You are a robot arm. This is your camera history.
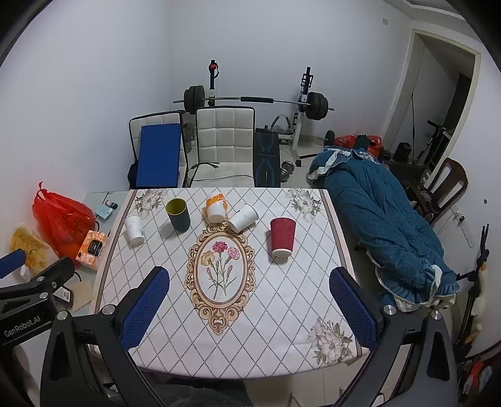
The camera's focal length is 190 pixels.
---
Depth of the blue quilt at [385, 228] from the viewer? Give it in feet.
~3.6 feet
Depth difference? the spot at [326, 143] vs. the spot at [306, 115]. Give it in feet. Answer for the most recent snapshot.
~1.8 feet
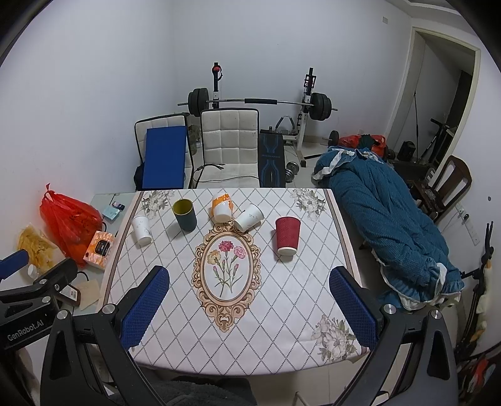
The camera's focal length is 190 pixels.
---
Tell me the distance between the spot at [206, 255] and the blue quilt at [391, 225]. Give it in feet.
~4.1 feet
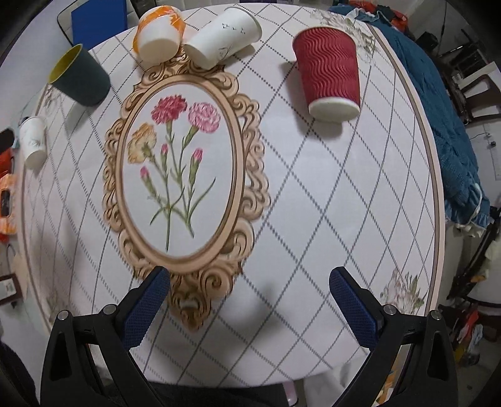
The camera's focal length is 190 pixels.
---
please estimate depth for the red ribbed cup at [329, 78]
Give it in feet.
~0.5 feet
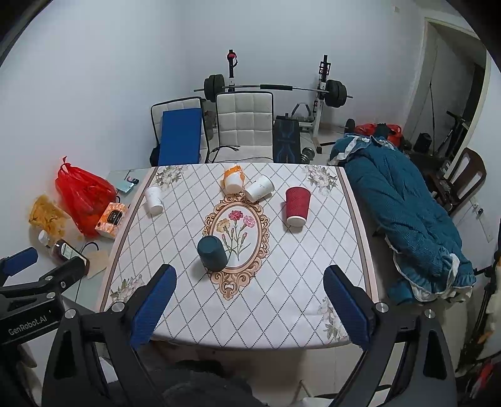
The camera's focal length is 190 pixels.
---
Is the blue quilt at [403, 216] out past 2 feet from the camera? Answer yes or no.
yes
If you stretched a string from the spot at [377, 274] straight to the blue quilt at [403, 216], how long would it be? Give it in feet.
~1.6 feet
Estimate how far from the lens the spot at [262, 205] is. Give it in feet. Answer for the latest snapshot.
~2.2 feet
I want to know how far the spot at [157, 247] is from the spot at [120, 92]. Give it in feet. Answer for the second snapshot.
~3.4 feet
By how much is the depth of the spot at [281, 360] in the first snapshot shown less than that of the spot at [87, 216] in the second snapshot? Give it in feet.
0.5 feet
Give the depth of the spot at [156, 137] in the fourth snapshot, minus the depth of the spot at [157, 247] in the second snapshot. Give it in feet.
2.3 feet
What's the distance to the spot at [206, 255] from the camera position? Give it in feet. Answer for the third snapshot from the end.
~2.0 feet
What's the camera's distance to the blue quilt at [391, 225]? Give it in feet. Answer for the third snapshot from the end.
~3.5 feet
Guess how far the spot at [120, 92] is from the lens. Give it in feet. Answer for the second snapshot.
~2.8 feet
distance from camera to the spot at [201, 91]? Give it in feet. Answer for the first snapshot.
~5.4 feet
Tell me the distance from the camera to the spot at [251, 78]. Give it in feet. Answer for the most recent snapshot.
~6.1 feet
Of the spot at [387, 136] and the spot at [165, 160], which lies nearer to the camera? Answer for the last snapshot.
the spot at [165, 160]
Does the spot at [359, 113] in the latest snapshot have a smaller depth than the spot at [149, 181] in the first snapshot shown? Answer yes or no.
no
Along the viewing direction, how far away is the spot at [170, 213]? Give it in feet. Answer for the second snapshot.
~2.3 feet
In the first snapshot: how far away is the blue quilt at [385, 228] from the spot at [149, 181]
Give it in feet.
~5.3 feet
